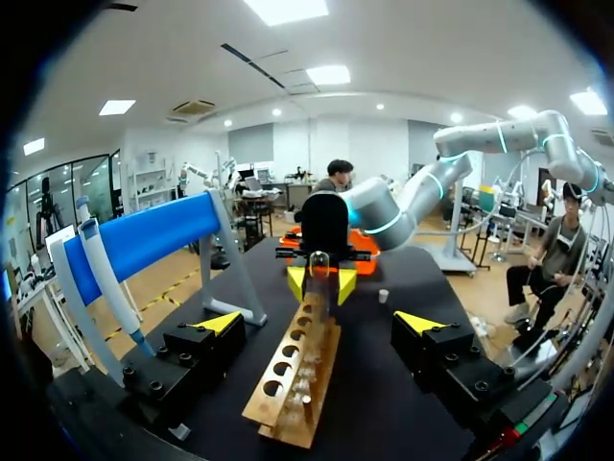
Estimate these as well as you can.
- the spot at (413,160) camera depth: 182 inches
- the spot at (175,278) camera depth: 77 inches
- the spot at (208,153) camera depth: 194 inches
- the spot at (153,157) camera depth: 124 inches
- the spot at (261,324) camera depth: 15 inches
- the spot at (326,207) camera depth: 11 inches
